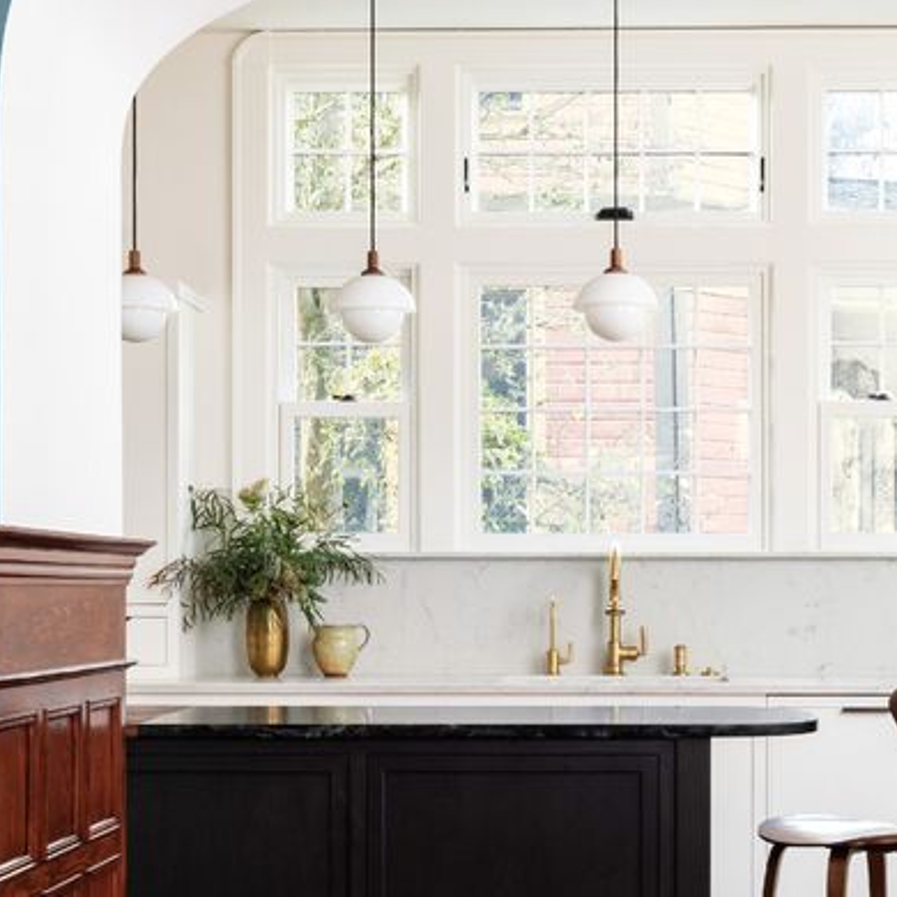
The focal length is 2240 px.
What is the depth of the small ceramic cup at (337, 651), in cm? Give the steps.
Edges: (311, 639), (370, 639)
Real span ≈ 21.3 cm
Apparent span = 370 − 311 = 59 px
Distance = focal length × real span ÷ apparent span = 2240 × 21.3 ÷ 59 = 808.7 cm
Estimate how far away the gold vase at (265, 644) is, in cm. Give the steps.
Edges: (266, 599), (266, 679)
Real span ≈ 28.6 cm
Apparent span = 679 − 599 = 80 px
Distance = focal length × real span ÷ apparent span = 2240 × 28.6 ÷ 80 = 800.8 cm
